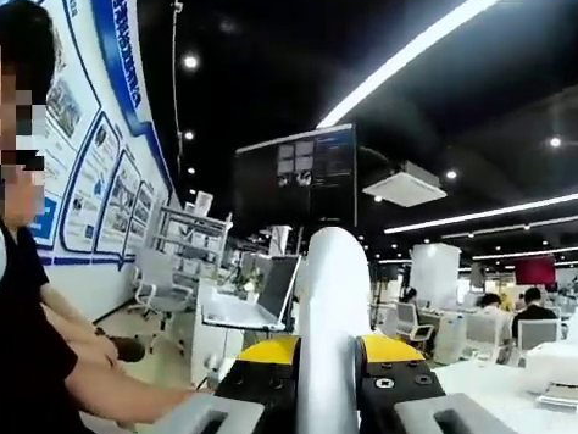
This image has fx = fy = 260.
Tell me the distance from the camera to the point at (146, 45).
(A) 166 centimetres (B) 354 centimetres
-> (A) 166 centimetres
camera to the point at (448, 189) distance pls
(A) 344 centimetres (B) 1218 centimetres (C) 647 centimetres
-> (A) 344 centimetres
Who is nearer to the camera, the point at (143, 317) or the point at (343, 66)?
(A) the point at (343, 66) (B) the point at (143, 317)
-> (A) the point at (343, 66)
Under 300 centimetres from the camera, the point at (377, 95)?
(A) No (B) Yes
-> (B) Yes
